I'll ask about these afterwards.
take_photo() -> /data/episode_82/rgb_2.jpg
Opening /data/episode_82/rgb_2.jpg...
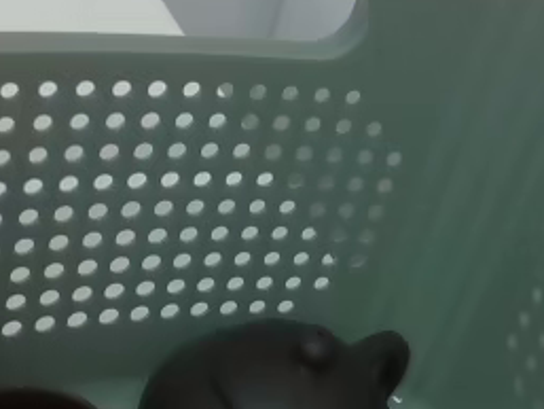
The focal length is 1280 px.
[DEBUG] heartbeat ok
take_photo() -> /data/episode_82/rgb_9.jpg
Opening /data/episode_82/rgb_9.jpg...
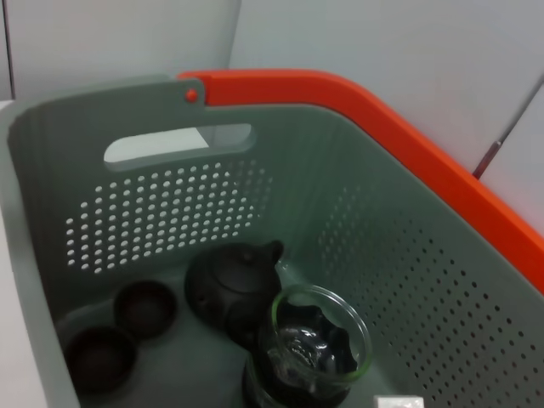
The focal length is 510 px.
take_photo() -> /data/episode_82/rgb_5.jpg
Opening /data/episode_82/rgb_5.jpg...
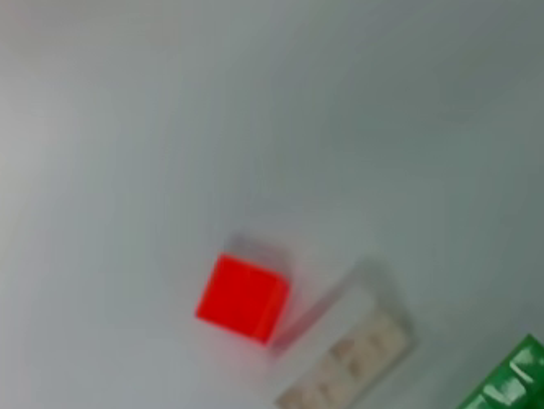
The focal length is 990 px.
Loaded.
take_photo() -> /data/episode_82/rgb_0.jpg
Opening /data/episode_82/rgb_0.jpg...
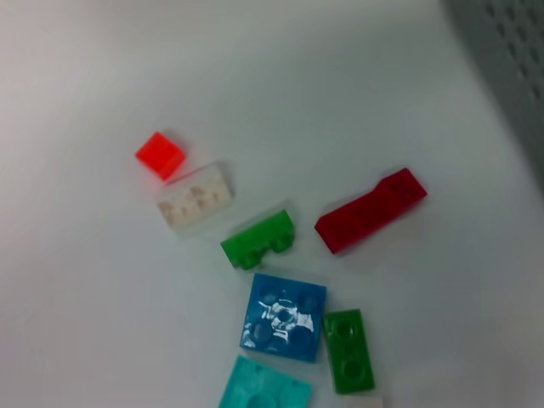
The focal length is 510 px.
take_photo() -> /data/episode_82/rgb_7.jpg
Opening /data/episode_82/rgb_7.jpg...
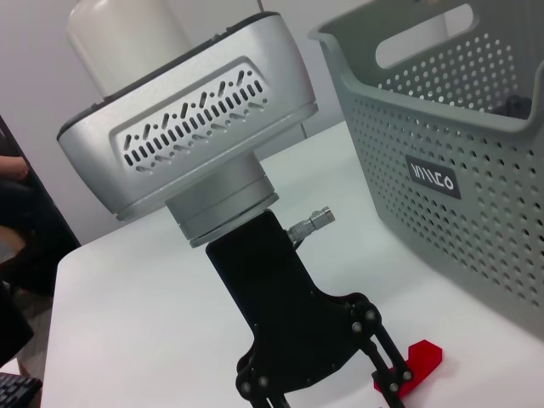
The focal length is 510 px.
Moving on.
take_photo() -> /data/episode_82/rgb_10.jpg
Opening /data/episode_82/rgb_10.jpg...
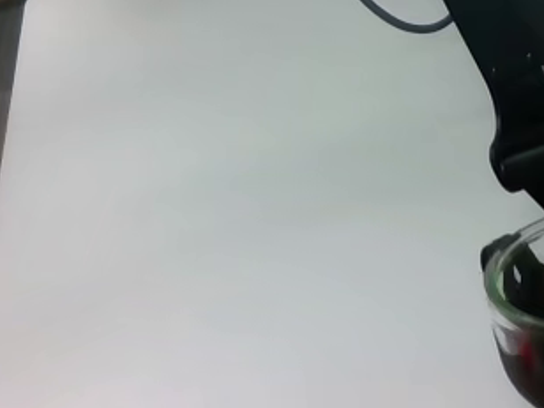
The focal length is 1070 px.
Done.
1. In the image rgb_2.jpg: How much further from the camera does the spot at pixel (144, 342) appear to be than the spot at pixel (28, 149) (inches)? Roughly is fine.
2 inches
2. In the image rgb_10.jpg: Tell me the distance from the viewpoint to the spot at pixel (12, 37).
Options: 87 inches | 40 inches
87 inches
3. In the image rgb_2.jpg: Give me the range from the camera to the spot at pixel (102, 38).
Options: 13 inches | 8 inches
13 inches
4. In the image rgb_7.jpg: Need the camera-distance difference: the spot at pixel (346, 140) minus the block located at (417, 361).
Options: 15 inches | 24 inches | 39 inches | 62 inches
15 inches
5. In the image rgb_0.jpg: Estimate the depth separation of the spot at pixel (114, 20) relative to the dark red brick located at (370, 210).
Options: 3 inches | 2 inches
2 inches
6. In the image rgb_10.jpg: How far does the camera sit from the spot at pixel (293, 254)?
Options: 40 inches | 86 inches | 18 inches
18 inches
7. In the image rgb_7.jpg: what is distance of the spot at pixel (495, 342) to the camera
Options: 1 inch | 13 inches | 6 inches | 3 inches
13 inches
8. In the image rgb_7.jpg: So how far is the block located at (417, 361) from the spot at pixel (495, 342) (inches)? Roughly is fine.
2 inches
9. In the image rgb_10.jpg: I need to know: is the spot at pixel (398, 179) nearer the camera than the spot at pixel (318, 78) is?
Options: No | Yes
Yes
